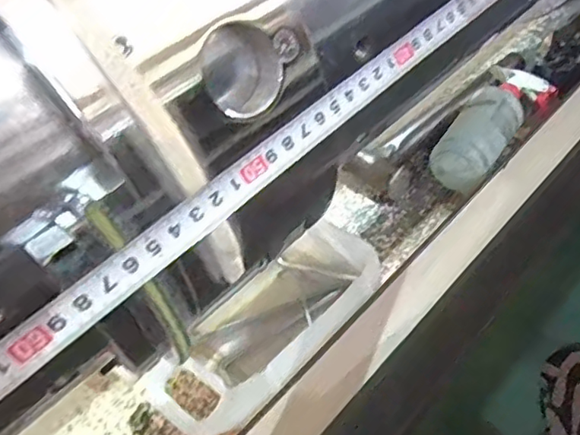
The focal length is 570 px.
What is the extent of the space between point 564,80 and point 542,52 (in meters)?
0.048

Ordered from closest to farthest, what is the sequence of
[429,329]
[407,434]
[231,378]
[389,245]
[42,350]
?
[42,350] < [231,378] < [389,245] < [407,434] < [429,329]

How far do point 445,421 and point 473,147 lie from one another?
478 millimetres

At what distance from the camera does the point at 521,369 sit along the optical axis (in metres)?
0.941

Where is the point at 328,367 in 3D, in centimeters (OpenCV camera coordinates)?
(4.0, 14.9, 55.7)

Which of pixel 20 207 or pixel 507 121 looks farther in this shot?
pixel 507 121

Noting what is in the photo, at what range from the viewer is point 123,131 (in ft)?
0.708

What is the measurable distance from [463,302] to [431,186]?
1.348 feet

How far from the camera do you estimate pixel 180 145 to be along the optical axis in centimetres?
22.4

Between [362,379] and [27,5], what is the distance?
45.6 cm

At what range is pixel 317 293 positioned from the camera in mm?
581

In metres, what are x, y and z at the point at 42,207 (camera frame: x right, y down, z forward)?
(-0.084, -0.002, 0.223)

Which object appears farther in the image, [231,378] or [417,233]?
[417,233]

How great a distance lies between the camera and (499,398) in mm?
897

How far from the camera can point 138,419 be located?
1.798 feet

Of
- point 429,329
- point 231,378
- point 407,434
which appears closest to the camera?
point 231,378

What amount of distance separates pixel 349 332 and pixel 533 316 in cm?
58.8

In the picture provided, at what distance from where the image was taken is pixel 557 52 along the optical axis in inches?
29.78

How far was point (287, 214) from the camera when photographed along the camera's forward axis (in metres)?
0.598

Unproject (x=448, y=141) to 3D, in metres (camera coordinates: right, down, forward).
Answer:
(0.175, -0.084, 0.609)

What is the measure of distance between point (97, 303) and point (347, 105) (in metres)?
0.133

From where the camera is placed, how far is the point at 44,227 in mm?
224

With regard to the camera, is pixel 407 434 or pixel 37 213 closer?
pixel 37 213
